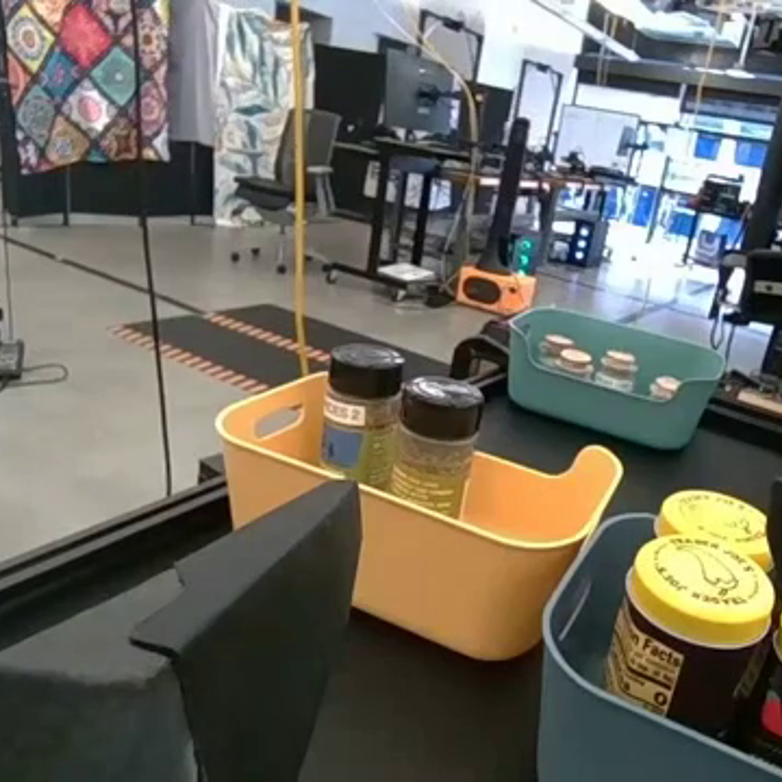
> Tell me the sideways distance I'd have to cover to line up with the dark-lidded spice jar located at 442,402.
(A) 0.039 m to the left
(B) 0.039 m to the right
A
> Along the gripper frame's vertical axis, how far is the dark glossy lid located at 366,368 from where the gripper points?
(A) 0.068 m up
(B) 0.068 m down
B
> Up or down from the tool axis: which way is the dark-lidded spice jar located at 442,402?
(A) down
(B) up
A
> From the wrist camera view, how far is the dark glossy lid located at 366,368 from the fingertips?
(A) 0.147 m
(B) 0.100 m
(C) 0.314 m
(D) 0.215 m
C
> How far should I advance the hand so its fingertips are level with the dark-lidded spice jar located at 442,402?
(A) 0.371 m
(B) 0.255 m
B
